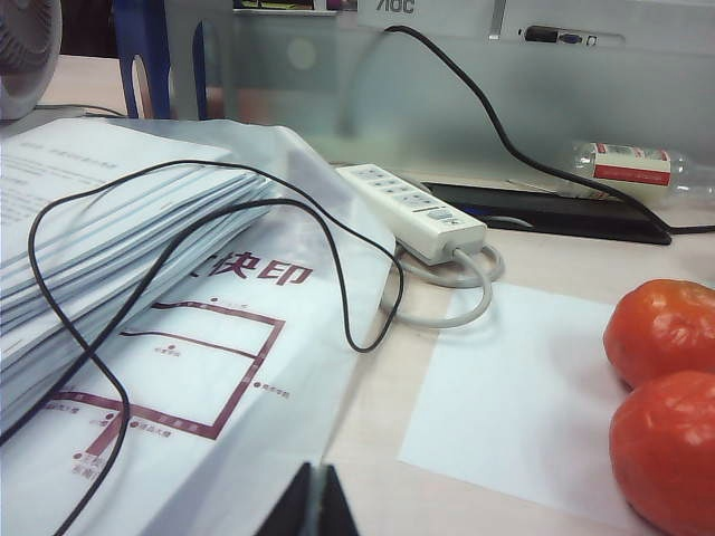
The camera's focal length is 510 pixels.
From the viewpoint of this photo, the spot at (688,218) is 58 cm away.
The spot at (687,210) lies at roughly 60 cm from the camera.
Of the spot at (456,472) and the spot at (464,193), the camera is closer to the spot at (456,472).
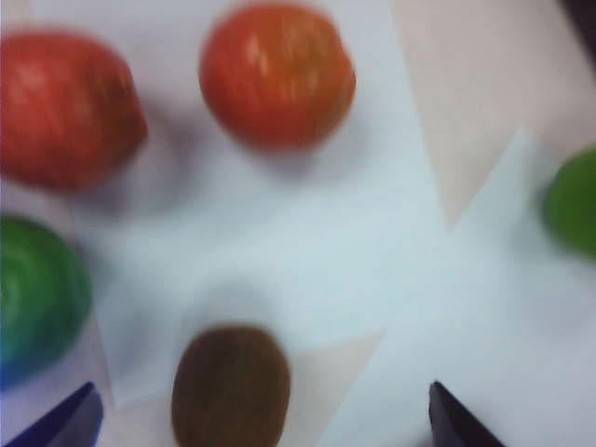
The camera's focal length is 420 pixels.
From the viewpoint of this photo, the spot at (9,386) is 16 cm away.
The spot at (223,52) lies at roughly 19 cm from the camera.
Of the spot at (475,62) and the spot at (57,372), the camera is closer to the spot at (57,372).
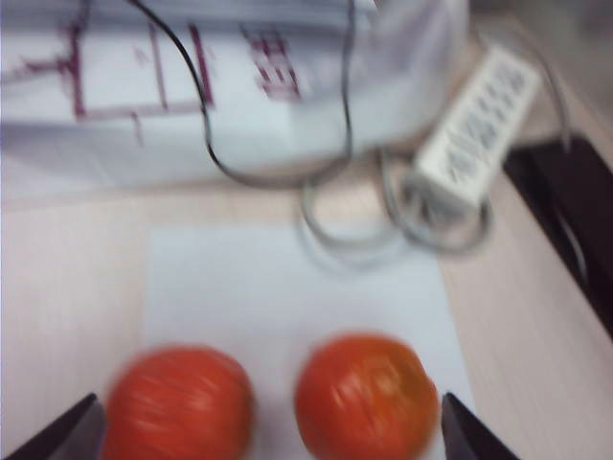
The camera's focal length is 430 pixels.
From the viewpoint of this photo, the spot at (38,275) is 27 cm away.
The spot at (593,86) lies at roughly 45 cm from the camera.
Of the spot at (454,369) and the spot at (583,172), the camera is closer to the spot at (454,369).
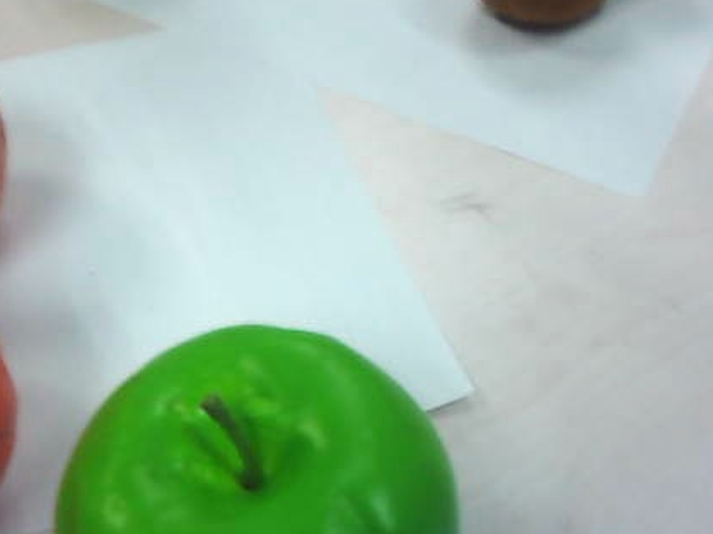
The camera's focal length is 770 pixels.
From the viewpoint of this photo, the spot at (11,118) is 30 cm away.
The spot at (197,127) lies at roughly 30 cm from the camera.
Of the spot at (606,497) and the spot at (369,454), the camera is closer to the spot at (369,454).
